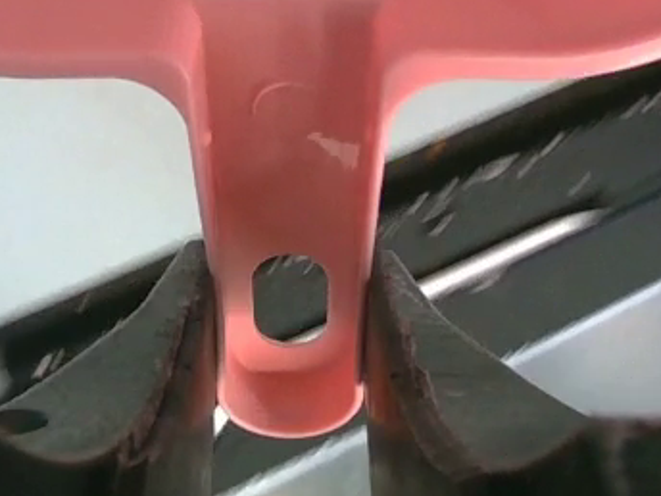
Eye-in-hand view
Which is further into the scene, the surface at (x=122, y=179) or the surface at (x=592, y=308)?
A: the surface at (x=592, y=308)
B: the surface at (x=122, y=179)
A: the surface at (x=592, y=308)
How far into the scene is the surface at (x=227, y=18), counting from the camera?
A: 191 millimetres
B: 101 millimetres
B: 101 millimetres
Let me know the depth of the surface at (x=469, y=122).
A: 176 millimetres
B: 267 millimetres
C: 408 millimetres
D: 621 millimetres
C: 408 millimetres
